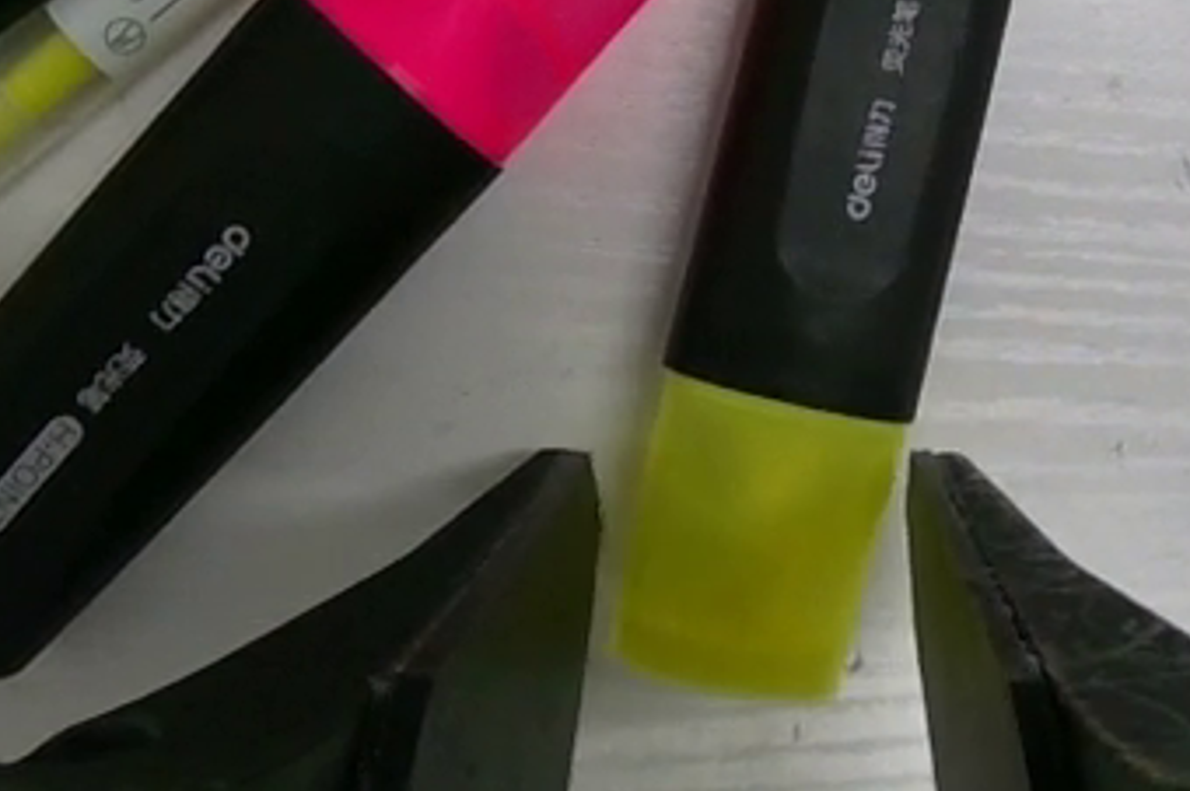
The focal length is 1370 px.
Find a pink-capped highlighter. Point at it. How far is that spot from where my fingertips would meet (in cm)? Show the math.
Where the fingertips would meet: at (746, 477), depth ~ 14.9 cm
Pink-capped highlighter: at (390, 71), depth ~ 12.6 cm
Ahead = object depth - fingertip depth = 12.6 - 14.9 = -2.3 cm
Right of the fingertips ~ -3.2 cm
Down from the fingertips ~ -4.0 cm
Distance = sqrt(ahead**2 + right**2 + down**2) = sqrt((-2.3)**2 + (-3.2)**2 + (-4.0)**2) = 5.6 cm
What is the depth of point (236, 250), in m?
0.13
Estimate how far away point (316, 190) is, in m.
0.13
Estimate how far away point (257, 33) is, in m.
0.13
